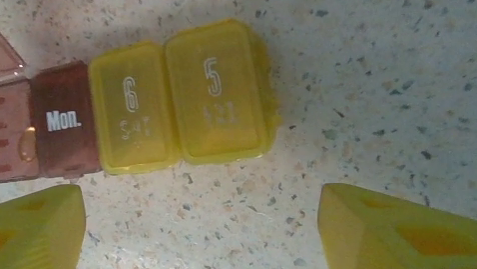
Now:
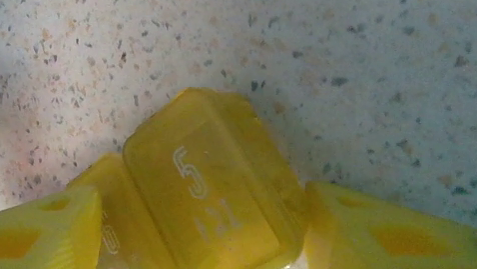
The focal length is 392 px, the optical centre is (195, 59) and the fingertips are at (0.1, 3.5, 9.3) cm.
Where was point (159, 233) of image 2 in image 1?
[172, 108]
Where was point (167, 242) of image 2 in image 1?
[176, 116]
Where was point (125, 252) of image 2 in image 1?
[140, 113]
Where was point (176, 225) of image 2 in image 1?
[188, 108]
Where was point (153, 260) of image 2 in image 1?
[160, 125]
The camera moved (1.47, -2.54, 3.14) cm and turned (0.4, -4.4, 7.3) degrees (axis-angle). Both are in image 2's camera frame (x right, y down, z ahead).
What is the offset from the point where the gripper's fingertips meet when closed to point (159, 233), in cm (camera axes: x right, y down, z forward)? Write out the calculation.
Same point in image 1: (172, 108)
Lens distortion: small
With the camera's turn undone = (172, 108) rotated by (-0.4, 4.4, -7.3) degrees = (209, 111)
Disparity in y = 111 - 233 = -122 px
Pixels from centre = 111 - 59 = 52 px
Depth = (focal length · move down - pixels from centre · move ahead) / disparity = (392 · (-2.54) - 52 · 3.14) / (-122) = (-995.68 - 163.28) / (-122) = -1158.96 / (-122) = 9.5 cm
Right of the camera = (x - centre x) · depth / focal length = (159 - 195) · 9.5 / 392 = -0.9 cm
Down from the camera = (y - centre y) · depth / focal length = (233 - 59) · 9.5 / 392 = 4.2 cm
Offset = (right, down, depth) - fingertips = (-0.9, 4.2, 9.5) - (0.1, 3.5, 9.3) = (-1.0, 0.7, 0.2) cm
Between the fingers? yes
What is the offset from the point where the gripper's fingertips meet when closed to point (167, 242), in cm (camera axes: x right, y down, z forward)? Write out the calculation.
Same point in image 1: (176, 116)
Lens distortion: small
With the camera's turn undone = (176, 116) rotated by (-0.4, 4.4, -7.3) degrees = (214, 119)
Disparity in y = 119 - 242 = -123 px
Pixels from centre = 119 - 59 = 60 px
Depth = (focal length · move down - pixels from centre · move ahead) / disparity = (392 · (-2.54) - 60 · 3.14) / (-123) = (-995.68 - 188.4) / (-123) = -1184.08 / (-123) = 9.6 cm
Right of the camera = (x - centre x) · depth / focal length = (167 - 195) · 9.6 / 392 = -0.7 cm
Down from the camera = (y - centre y) · depth / focal length = (242 - 59) · 9.6 / 392 = 4.5 cm
Offset = (right, down, depth) - fingertips = (-0.7, 4.5, 9.6) - (0.1, 3.5, 9.3) = (-0.8, 1.0, 0.3) cm
Between the fingers? maybe
